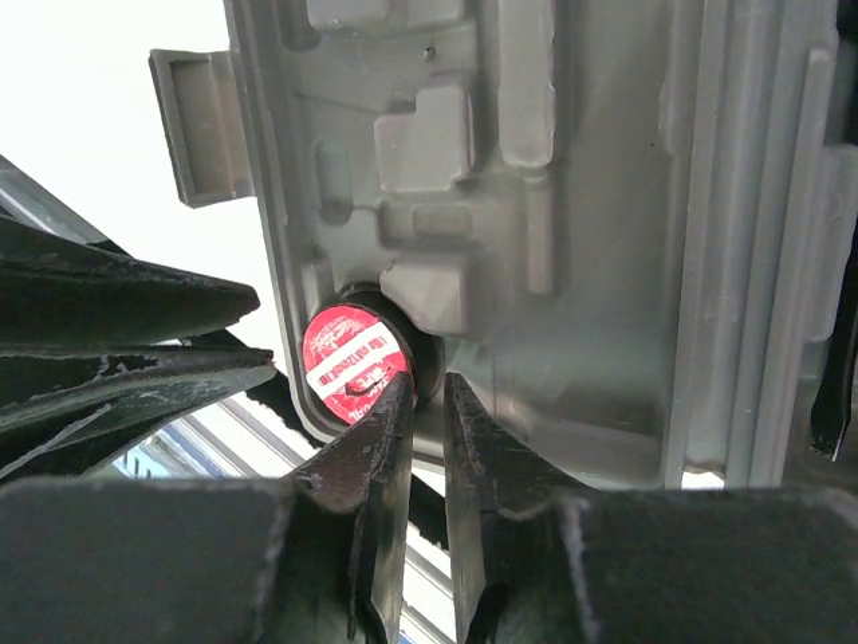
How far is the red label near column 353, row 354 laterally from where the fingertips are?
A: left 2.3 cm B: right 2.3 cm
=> A
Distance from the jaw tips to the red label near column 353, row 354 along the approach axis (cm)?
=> 1.3 cm
